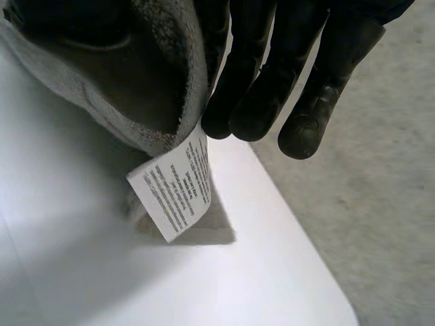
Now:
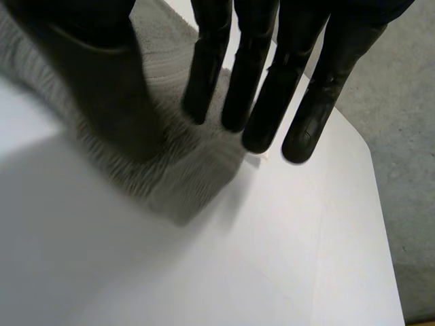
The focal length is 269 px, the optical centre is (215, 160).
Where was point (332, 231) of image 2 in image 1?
out of view
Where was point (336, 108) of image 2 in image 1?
[330, 272]
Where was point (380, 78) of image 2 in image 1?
[376, 258]
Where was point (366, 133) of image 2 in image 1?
[358, 307]
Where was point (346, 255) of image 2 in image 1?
out of view
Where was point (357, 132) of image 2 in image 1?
[348, 304]
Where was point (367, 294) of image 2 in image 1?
out of view
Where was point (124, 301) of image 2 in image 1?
out of view
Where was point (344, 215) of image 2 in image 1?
out of view
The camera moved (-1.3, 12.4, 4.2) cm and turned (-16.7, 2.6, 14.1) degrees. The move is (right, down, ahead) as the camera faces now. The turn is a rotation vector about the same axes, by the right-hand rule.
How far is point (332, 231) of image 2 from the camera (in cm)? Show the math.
In image 1: out of view, so can't triangulate
Depth ≈ 27.0 cm
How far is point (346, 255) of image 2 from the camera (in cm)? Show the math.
In image 1: out of view, so can't triangulate
Depth ≈ 26.6 cm
